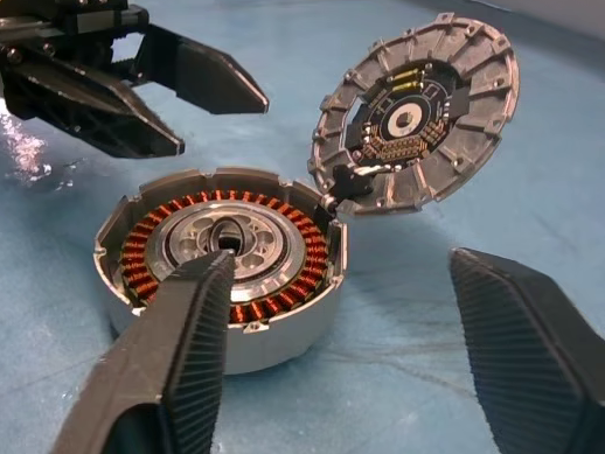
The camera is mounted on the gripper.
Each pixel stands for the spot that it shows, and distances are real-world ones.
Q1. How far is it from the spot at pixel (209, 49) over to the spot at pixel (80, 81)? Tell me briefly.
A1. Around 0.068 metres.

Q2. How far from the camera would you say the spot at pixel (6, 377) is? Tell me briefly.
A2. 0.162 metres.

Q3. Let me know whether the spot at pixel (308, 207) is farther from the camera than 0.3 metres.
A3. nope

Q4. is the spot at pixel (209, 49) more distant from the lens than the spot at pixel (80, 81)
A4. yep

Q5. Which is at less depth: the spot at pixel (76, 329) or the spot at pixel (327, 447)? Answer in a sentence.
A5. The spot at pixel (327, 447) is the nearer one.

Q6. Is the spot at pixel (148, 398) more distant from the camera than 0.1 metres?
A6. nope

